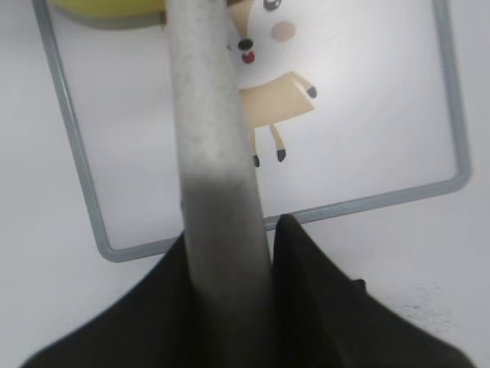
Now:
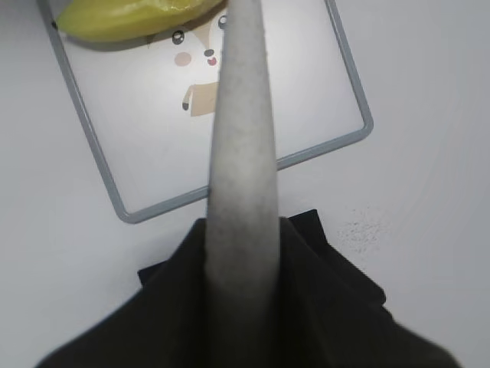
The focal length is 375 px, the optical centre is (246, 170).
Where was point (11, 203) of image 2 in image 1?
out of view
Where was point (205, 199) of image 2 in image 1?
hidden
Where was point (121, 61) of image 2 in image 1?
[123, 45]
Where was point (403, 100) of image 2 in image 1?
out of view
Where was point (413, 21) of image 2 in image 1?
out of view
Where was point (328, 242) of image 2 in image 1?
hidden
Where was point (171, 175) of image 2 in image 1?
[173, 208]
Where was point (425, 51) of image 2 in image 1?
out of view
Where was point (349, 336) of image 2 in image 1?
on the gripper
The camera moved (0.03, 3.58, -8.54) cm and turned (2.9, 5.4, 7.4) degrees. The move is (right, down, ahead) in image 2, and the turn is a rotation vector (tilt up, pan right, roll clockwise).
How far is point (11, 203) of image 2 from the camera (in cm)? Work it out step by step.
Match in image 1: out of view, so can't triangulate
Estimated depth ~ 30.4 cm
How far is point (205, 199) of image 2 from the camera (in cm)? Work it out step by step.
Match in image 1: hidden, so can't triangulate
Estimated depth ~ 30.8 cm
